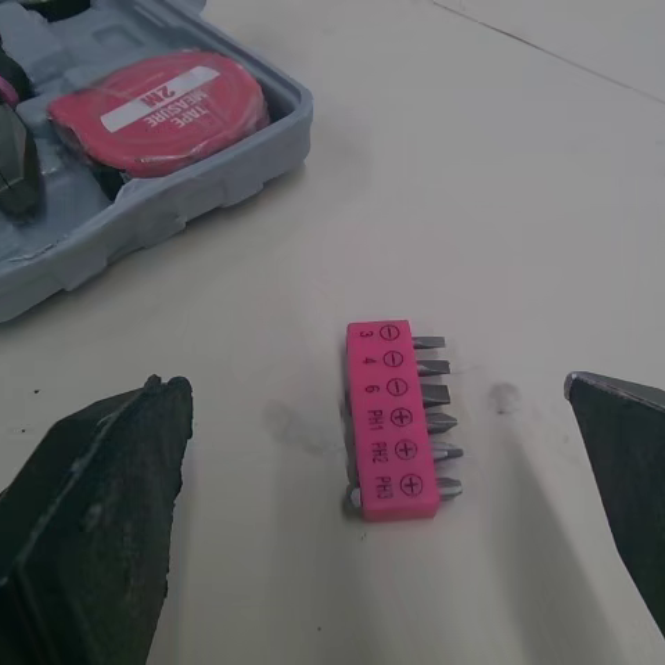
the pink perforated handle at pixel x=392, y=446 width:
16 millimetres.
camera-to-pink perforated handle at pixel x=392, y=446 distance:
116 millimetres.
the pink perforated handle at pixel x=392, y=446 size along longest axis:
47 millimetres.
